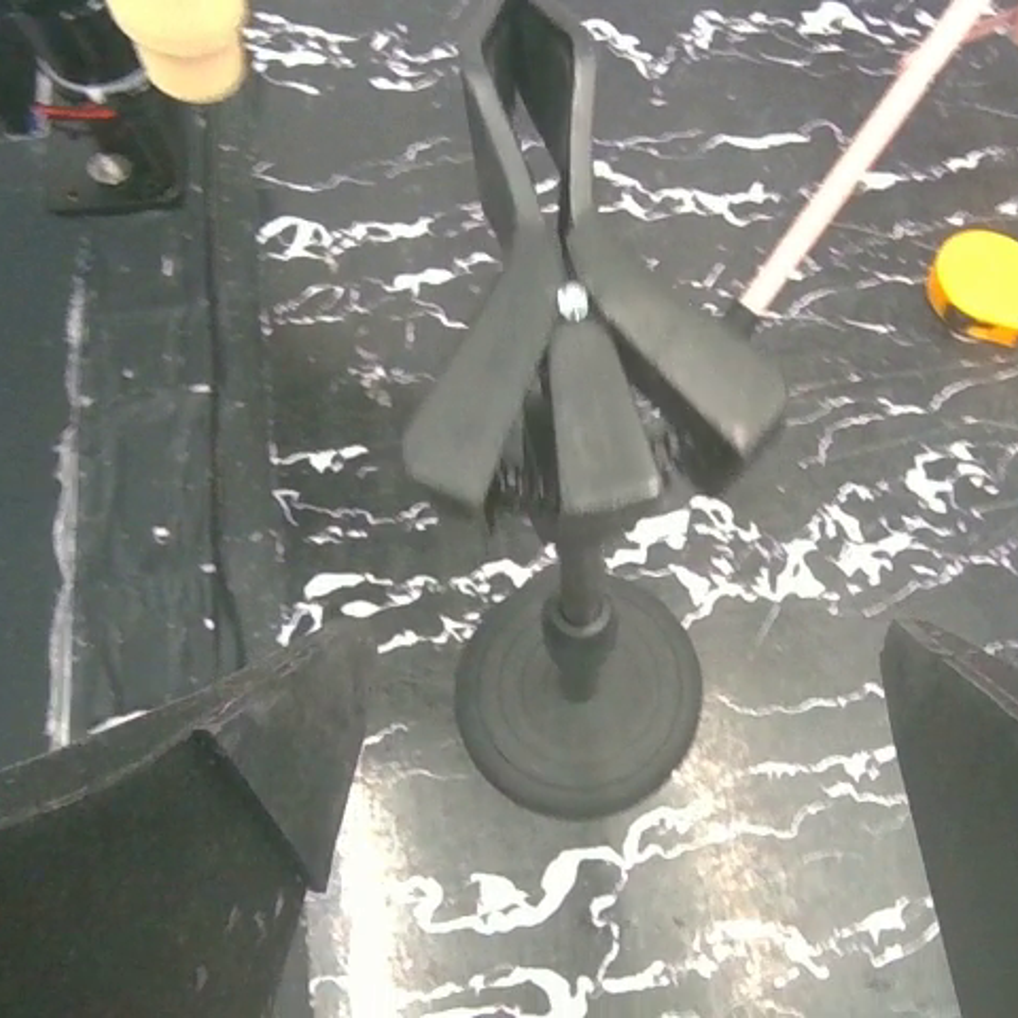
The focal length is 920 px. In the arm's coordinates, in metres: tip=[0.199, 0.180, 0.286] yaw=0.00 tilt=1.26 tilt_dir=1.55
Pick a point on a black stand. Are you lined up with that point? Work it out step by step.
Black stand: pixel (554, 747)
Going straight down, the gripper lands at: (581, 795)
Error right in the picture ≈ -0.012 m
Error up in the picture ≈ 0.020 m
Picture right, in the arm's axes = (cos(yaw), sin(yaw)) = (cos(0.00), sin(0.00)) = (1.000, 0.000)
Picture up, in the arm's axes = (-sin(yaw), cos(yaw)) = (0.000, 1.000)
Move = error right × picture right + error up × picture up = -0.012 × (1.000, 0.000) + 0.020 × (0.000, 1.000) = (-0.012, 0.020) m
Target = tip + move = (0.199, 0.180) + (-0.012, 0.020) = (0.187, 0.200) m
Length of the move = √((-0.012)² + 0.020²) = 0.023 m
Lined up (within 0.02 m)? 0.023 ≥ 0.02, so no
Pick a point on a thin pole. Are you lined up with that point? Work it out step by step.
Thin pole: pixel (927, 62)
Going straight down, the gripper lands at: (581, 795)
Error right in the picture ≈ 0.146 m
Error up in the picture ≈ 0.302 m
Picture right, in the arm's axes = (cos(yaw), sin(yaw)) = (cos(0.00), sin(0.00)) = (1.000, 0.000)
Picture up, in the arm's axes = (-sin(yaw), cos(yaw)) = (0.000, 1.000)
Move = error right × picture right + error up × picture up = 0.146 × (1.000, 0.000) + 0.302 × (0.000, 1.000) = (0.146, 0.302) m
Target = tip + move = (0.199, 0.180) + (0.146, 0.302) = (0.345, 0.482) m
Length of the move = √(0.146² + 0.302²) = 0.335 m
Lined up (within 0.02 m)? 0.335 ≥ 0.02, so no
